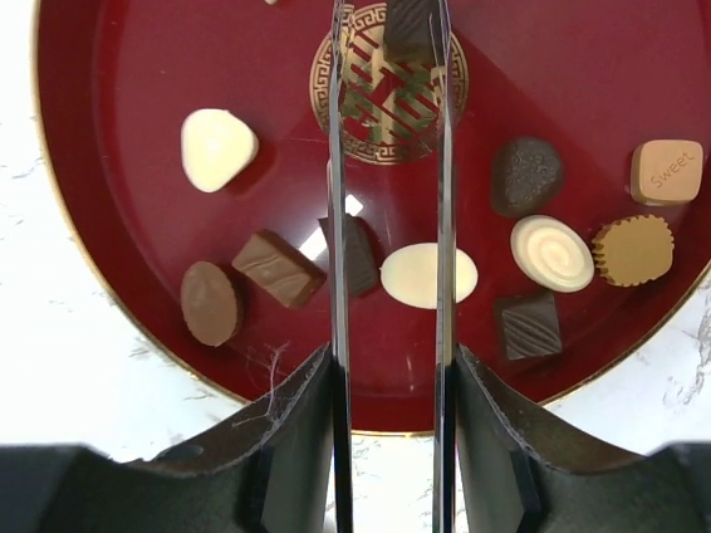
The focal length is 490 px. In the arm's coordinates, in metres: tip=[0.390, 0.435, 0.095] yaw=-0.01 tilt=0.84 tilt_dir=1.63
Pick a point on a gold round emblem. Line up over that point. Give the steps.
Gold round emblem: at (390, 108)
Where the gripper would land: (409, 332)
Error right in the picture ≈ -0.007 m
Error up in the picture ≈ 0.100 m
Picture right, in the arm's axes = (cos(yaw), sin(yaw)) = (cos(-0.01), sin(-0.01)) = (1.000, -0.010)
Picture up, in the arm's axes = (-sin(yaw), cos(yaw)) = (0.010, 1.000)
Move = error right × picture right + error up × picture up = -0.007 × (1.000, -0.010) + 0.100 × (0.010, 1.000) = (-0.006, 0.100) m
New position = tip + move = (0.390, 0.435) + (-0.006, 0.100) = (0.384, 0.535) m
Length of the move = √((-0.006)² + 0.100²) = 0.100 m
Already lined up (within 0.02 m)? 0.100 ≥ 0.02, so no
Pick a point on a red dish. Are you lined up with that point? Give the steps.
Red dish: at (593, 71)
Where the gripper would land: (409, 332)
Error right in the picture ≈ 0.081 m
Error up in the picture ≈ 0.113 m
Picture right, in the arm's axes = (cos(yaw), sin(yaw)) = (cos(-0.01), sin(-0.01)) = (1.000, -0.010)
Picture up, in the arm's axes = (-sin(yaw), cos(yaw)) = (0.010, 1.000)
Move = error right × picture right + error up × picture up = 0.081 × (1.000, -0.010) + 0.113 × (0.010, 1.000) = (0.082, 0.112) m
New position = tip + move = (0.390, 0.435) + (0.082, 0.112) = (0.472, 0.547) m
Length of the move = √(0.082² + 0.112²) = 0.139 m
Lined up (within 0.02 m)? 0.139 ≥ 0.02, so no
